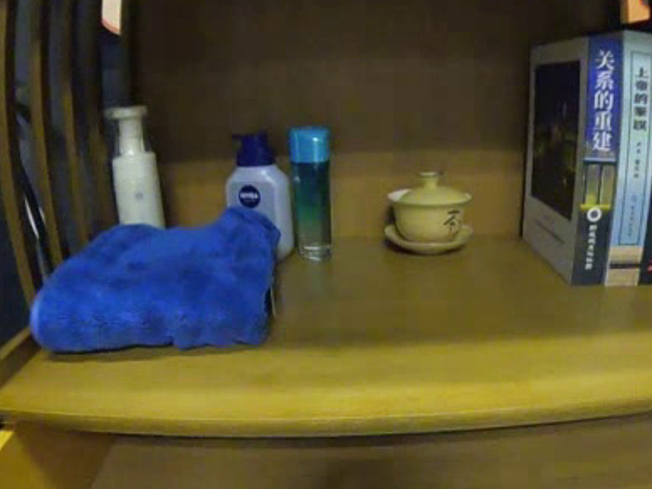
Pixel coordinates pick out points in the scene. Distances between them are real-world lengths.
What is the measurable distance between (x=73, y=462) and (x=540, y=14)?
2.101 ft

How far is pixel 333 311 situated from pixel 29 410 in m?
0.225

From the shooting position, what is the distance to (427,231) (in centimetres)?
50.6

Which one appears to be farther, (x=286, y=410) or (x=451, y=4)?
(x=451, y=4)

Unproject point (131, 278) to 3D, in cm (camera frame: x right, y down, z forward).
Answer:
(-12.6, 2.2, 34.1)

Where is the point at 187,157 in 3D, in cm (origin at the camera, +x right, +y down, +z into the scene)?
(-15.0, -10.9, 57.5)

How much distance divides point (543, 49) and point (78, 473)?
1.904ft

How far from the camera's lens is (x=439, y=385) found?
28.5cm

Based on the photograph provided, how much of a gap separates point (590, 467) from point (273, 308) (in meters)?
0.279

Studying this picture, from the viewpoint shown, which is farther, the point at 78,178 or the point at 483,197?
the point at 483,197

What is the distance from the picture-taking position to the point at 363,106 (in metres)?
0.552

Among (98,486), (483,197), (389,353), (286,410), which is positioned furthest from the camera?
(483,197)

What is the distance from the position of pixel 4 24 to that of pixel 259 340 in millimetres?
303

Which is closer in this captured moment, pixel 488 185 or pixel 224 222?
pixel 224 222

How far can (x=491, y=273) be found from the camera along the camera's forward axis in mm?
463

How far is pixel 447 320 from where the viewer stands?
14.59 inches

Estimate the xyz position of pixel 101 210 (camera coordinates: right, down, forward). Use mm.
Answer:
(-210, -41, 486)

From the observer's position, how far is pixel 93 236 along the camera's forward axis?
1.517ft

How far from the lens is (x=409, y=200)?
50.4 centimetres

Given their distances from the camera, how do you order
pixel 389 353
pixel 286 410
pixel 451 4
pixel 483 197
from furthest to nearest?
pixel 483 197, pixel 451 4, pixel 389 353, pixel 286 410

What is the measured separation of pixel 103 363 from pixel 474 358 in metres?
0.236

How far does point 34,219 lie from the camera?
36.9 cm

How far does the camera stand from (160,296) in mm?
327
